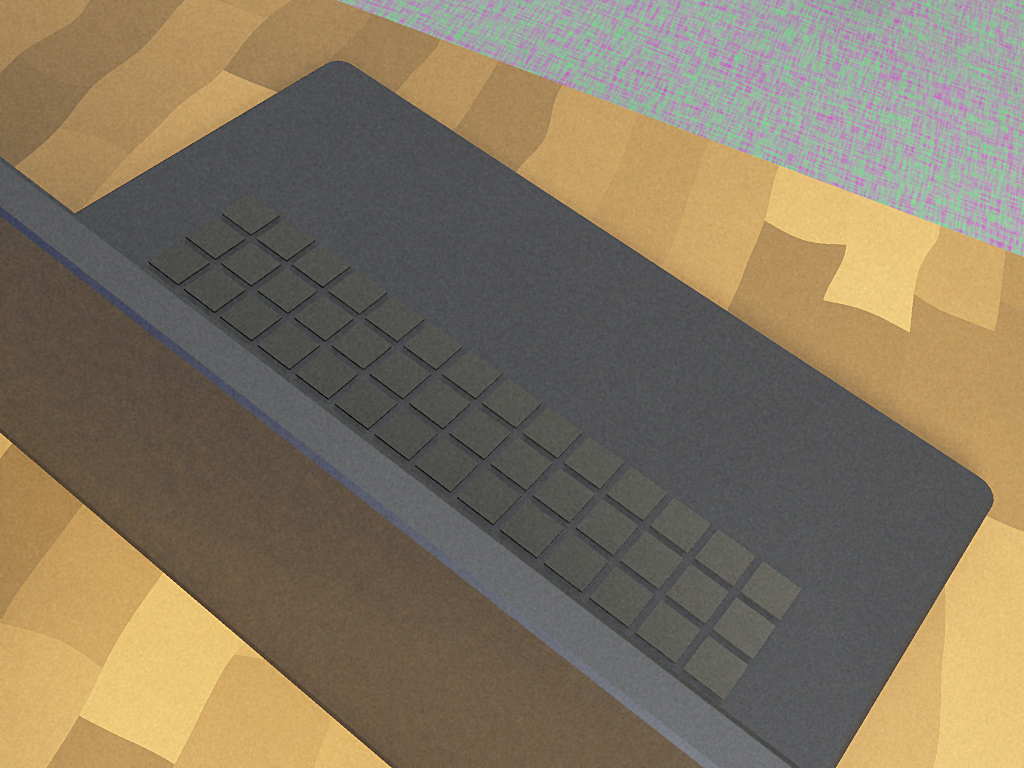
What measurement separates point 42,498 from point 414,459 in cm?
12.5

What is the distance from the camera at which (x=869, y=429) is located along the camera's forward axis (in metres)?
0.468

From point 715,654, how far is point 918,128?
1.521 metres

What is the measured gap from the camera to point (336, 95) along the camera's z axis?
0.534 m

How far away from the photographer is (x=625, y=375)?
1.521 ft

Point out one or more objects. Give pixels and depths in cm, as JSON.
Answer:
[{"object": "laptop", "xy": [500, 411], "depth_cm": 44.1}]

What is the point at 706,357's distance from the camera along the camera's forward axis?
47.6cm

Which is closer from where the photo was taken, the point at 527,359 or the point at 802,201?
the point at 527,359

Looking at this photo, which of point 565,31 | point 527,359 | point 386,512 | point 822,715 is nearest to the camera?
point 386,512

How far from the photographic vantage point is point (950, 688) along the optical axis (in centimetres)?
41.8

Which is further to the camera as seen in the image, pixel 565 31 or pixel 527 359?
pixel 565 31

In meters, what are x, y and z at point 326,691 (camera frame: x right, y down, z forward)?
(-0.053, 0.088, 0.343)

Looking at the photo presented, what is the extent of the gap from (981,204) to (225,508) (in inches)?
63.33

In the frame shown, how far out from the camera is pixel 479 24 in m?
1.718

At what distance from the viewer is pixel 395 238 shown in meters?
0.487

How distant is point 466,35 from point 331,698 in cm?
147.1

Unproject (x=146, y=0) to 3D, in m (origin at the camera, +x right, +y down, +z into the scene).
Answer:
(-0.173, -0.182, 0.571)

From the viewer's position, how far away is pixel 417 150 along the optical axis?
0.521 m
